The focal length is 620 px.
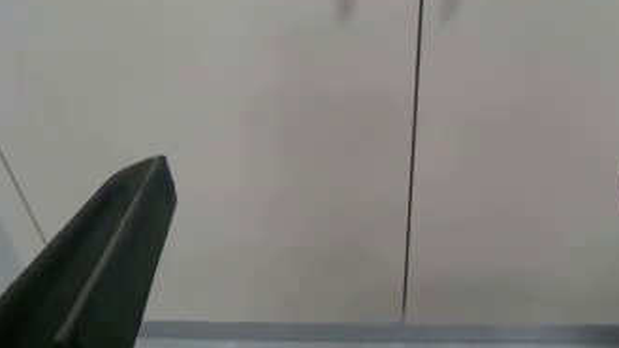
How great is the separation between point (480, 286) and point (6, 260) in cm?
53.0

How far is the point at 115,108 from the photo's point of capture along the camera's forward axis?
55.9 cm

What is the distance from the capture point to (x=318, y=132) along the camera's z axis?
558 millimetres

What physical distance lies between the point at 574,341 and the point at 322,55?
57.5cm

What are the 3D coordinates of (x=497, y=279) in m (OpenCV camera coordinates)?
(0.214, 0.120, 0.668)

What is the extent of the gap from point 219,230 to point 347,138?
18.5 cm

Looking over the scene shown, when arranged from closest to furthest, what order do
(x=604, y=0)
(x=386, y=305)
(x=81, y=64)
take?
(x=604, y=0) < (x=81, y=64) < (x=386, y=305)

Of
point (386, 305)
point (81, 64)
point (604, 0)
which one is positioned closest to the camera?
point (604, 0)

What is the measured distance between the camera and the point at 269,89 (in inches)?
20.92

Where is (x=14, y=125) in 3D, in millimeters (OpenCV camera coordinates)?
(-274, -45, 583)

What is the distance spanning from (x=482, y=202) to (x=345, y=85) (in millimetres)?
190

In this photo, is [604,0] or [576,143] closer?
[604,0]

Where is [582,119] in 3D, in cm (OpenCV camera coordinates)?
(24.3, -4.9, 52.2)

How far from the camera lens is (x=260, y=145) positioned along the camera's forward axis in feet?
1.879

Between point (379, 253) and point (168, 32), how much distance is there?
314 mm

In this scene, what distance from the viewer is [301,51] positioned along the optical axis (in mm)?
506

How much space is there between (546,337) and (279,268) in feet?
1.320

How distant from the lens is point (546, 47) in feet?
1.584

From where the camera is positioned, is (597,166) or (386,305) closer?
(597,166)

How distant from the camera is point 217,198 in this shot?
621 mm

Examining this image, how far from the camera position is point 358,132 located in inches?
21.82

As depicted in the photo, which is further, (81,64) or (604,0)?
(81,64)

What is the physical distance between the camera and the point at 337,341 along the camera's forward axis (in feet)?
2.741
